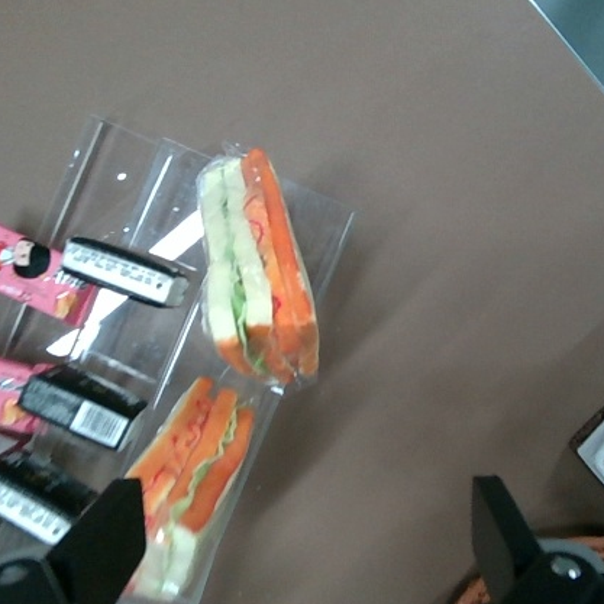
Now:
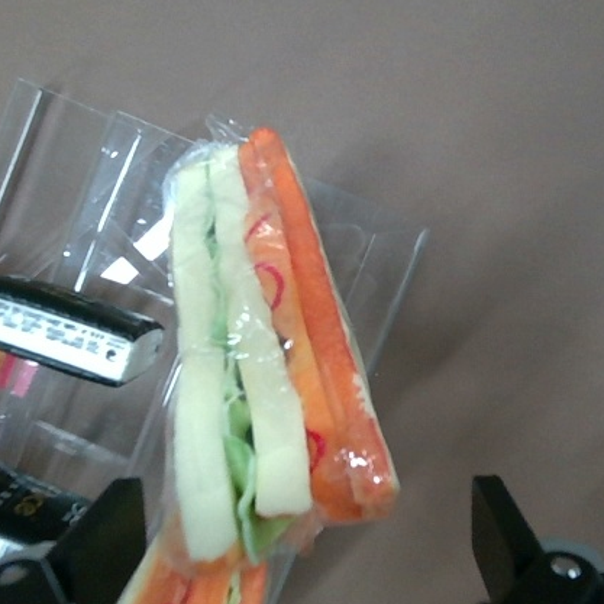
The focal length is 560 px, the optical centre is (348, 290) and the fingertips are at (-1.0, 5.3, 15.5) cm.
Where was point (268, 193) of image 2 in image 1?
[257, 184]
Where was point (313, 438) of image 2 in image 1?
[275, 298]
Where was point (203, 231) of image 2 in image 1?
[220, 204]
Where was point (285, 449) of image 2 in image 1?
[262, 299]
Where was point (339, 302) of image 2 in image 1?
[294, 240]
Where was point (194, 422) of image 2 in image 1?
[217, 290]
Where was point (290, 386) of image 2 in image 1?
[265, 276]
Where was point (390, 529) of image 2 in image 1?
[349, 445]
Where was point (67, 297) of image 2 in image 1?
[133, 251]
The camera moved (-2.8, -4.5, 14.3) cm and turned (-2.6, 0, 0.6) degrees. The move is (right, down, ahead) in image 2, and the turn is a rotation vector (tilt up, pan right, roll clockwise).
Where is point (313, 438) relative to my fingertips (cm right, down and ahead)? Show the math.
In image 1: (275, 298)
Lens distortion: small
Without the rotation = (275, 298) rotated by (2.6, 0, -0.6) degrees = (275, 273)
Parallax in y = 273 - 438 = -165 px
Pixels from centre = 273 - 290 = -17 px
Depth = (focal length * move down - pixels from centre * move ahead) / parallax = (560 * (-4.5) - (-17) * 14.3) / (-165) = (-2520 - (-243.1)) / (-165) = -2276.9 / (-165) = 13.8 cm
Right of the camera = (x - centre x) * depth / focal length = (313 - 348) * 13.8 / 560 = -0.9 cm
Down from the camera = (y - centre y) * depth / focal length = (438 - 290) * 13.8 / 560 = 3.6 cm
From the fingertips = (right, down, depth) - fingertips = (-0.9, 3.6, 13.8) - (-1.0, 5.3, 15.5) = (0.1, -1.7, -1.7) cm
Is that point where the fingertips would close? no
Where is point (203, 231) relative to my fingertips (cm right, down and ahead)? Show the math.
In image 1: (220, 204)
Lens distortion: small
Without the rotation = (220, 204) rotated by (2.6, 0, -0.6) degrees = (218, 179)
Parallax in y = 179 - 231 = -52 px
Pixels from centre = 179 - 290 = -111 px
Depth = (focal length * move down - pixels from centre * move ahead) / parallax = (560 * (-4.5) - (-111) * 14.3) / (-52) = (-2520 - (-1587.3)) / (-52) = -932.7 / (-52) = 17.9 cm
Right of the camera = (x - centre x) * depth / focal length = (203 - 348) * 17.9 / 560 = -4.6 cm
Down from the camera = (y - centre y) * depth / focal length = (231 - 290) * 17.9 / 560 = -1.9 cm
From the fingertips = (right, down, depth) - fingertips = (-4.6, -1.9, 17.9) - (-1.0, 5.3, 15.5) = (-3.6, -7.2, 2.4) cm
Is that point where the fingertips would close? no
